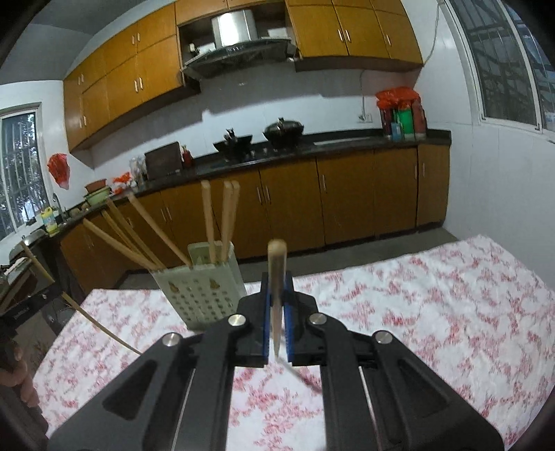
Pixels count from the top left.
camera distance: point (161, 164) less than point (390, 91)? no
camera distance: point (295, 167) less than point (297, 375)? no
camera distance: point (180, 284) less than point (445, 172)? yes
Checking: how far is point (154, 156) from my camera right now? 180 cm
Give an estimate of the distance between point (297, 375) and point (390, 91). 215 cm
If you measured straight from point (445, 172) to point (161, 164) with a ruler, what would you get? 258 cm
